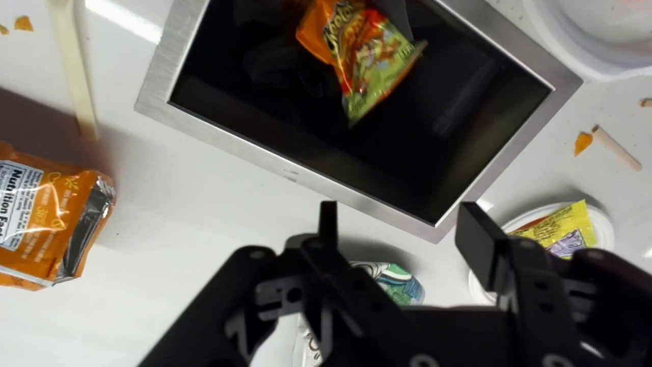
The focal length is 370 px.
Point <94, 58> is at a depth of 246 millimetres.
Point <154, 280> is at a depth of 357 millimetres.
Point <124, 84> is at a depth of 257 millimetres.
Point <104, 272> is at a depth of 346 millimetres.
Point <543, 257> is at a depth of 116 millimetres.
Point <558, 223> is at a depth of 351 millimetres.
